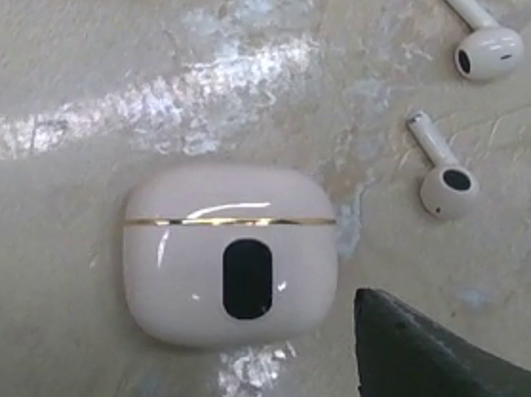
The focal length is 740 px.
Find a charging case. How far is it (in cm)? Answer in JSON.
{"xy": [231, 261], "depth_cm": 17.2}
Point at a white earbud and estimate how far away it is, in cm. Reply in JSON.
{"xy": [490, 52], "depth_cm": 20.9}
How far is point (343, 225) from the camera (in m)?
0.205
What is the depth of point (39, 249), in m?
0.185
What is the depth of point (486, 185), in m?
0.217
